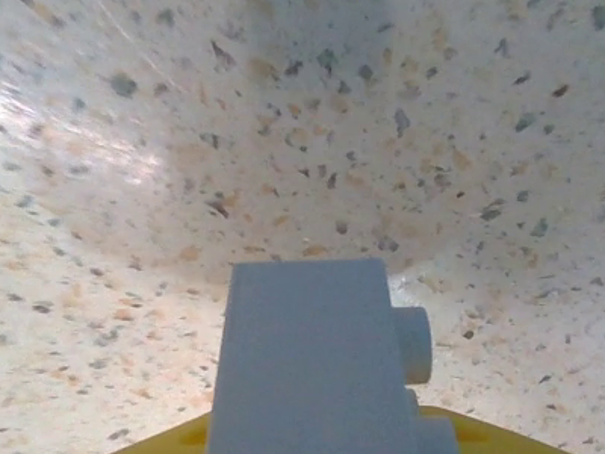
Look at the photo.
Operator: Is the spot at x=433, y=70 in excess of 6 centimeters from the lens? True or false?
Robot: True.
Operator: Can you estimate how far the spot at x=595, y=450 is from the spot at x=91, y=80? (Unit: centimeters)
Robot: 13.1 centimeters.
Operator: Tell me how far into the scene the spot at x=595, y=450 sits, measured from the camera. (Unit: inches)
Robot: 5.3 inches.
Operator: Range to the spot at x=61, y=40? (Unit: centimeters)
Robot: 8.4 centimeters.
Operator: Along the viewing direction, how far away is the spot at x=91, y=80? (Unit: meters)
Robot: 0.088 meters.
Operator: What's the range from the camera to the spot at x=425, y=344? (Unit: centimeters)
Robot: 8.1 centimeters.
